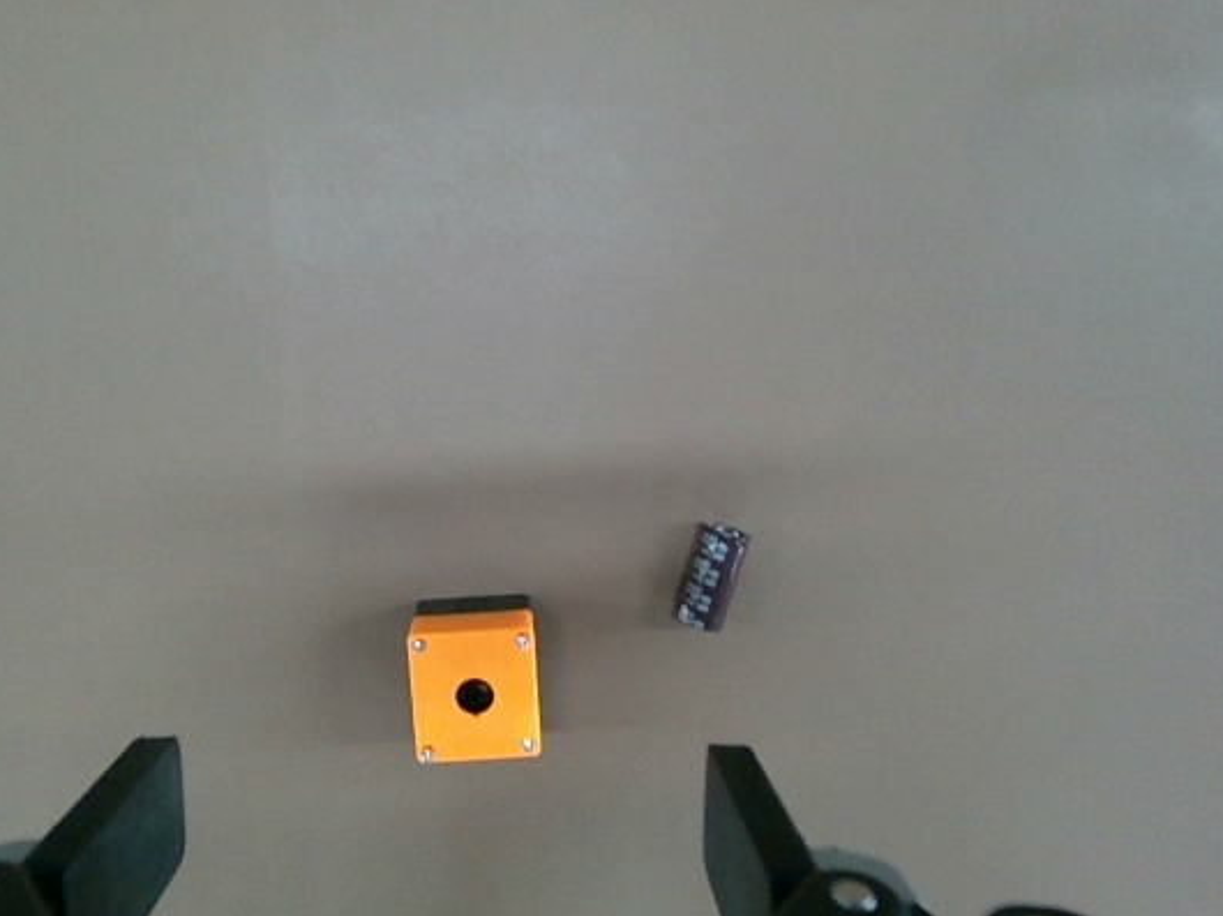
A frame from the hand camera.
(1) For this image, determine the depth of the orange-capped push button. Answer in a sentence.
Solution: In camera coordinates, the orange-capped push button has a depth of 50.4cm.
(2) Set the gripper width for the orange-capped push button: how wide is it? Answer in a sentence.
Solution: The width across the orange-capped push button works out to 7.1cm.
